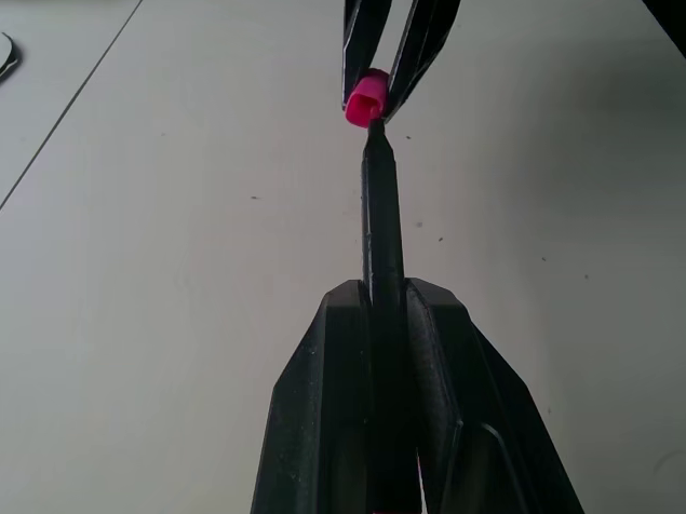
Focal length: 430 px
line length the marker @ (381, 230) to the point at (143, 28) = 29.4 centimeters
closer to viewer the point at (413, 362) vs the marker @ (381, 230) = The point at (413, 362)
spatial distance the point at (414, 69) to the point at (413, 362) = 9.6 centimeters
